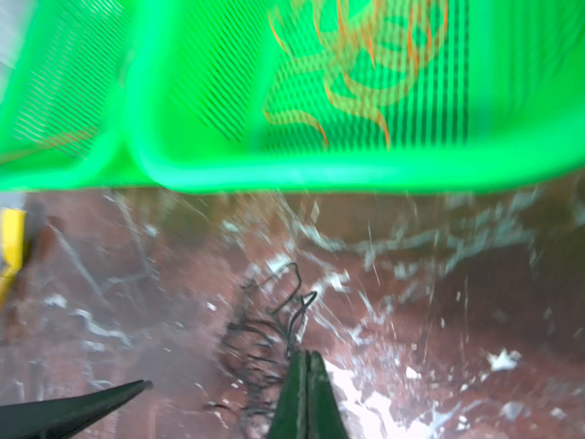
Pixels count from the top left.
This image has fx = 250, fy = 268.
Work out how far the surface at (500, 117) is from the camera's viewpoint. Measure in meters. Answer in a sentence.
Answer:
The surface at (500, 117) has a depth from the camera of 0.159 m.
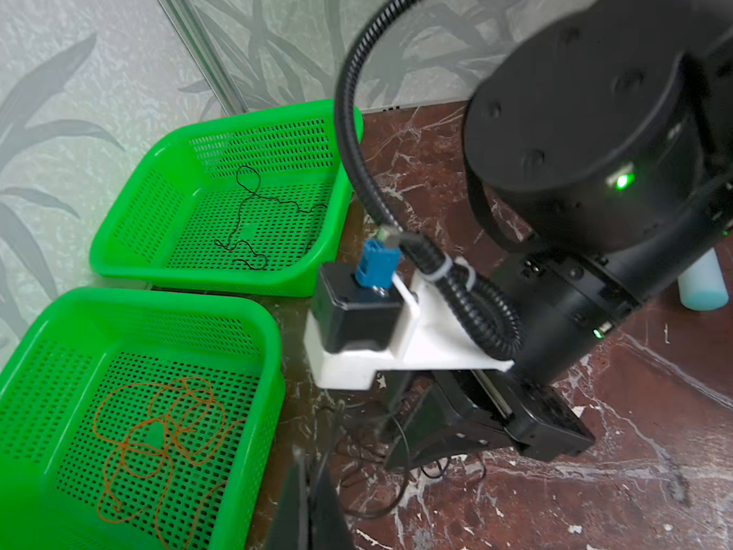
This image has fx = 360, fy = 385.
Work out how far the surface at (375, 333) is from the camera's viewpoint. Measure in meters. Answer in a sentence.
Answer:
The surface at (375, 333) has a depth from the camera of 0.149 m.
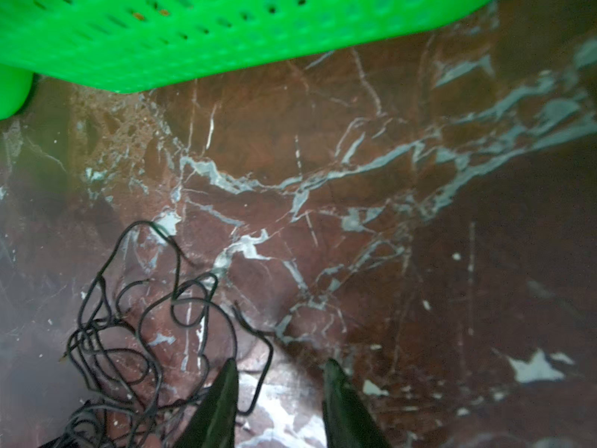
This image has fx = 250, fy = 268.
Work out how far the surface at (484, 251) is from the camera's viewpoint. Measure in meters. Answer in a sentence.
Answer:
The surface at (484, 251) has a depth from the camera of 0.089 m.
